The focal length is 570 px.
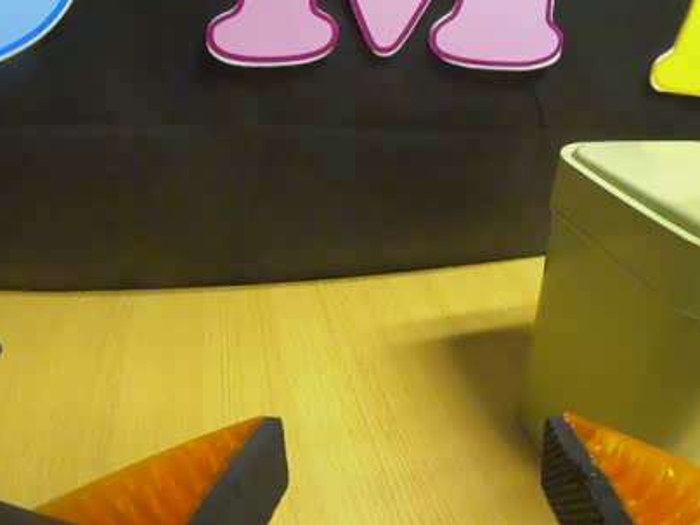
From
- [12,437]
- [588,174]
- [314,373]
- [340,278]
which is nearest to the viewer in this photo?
[588,174]

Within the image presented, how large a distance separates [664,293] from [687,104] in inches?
19.44

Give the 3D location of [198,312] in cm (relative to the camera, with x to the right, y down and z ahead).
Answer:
(-17.2, 6.8, 61.5)

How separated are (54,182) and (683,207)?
1.743 ft

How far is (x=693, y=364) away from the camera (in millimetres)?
266

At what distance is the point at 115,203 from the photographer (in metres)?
0.527

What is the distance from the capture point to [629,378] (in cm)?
31.3

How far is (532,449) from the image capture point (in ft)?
1.469

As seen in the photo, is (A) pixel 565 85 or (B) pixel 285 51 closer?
(B) pixel 285 51

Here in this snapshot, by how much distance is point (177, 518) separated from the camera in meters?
0.102

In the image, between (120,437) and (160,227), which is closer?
(120,437)

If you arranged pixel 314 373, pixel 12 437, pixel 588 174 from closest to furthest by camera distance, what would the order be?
1. pixel 588 174
2. pixel 12 437
3. pixel 314 373

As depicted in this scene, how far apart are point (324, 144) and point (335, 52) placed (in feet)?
0.349

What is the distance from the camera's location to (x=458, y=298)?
0.658 metres

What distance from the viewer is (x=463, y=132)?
1.834 feet

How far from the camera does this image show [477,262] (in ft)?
2.299

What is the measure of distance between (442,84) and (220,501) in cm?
49.6

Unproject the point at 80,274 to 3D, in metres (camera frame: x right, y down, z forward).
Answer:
(-0.310, 0.026, 0.587)

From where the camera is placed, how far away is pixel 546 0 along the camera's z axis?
1.534 feet

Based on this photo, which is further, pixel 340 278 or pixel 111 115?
pixel 340 278

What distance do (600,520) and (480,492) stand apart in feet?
1.144

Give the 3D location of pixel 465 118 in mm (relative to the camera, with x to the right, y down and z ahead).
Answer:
(119, -169, 548)

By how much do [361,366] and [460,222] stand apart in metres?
0.228
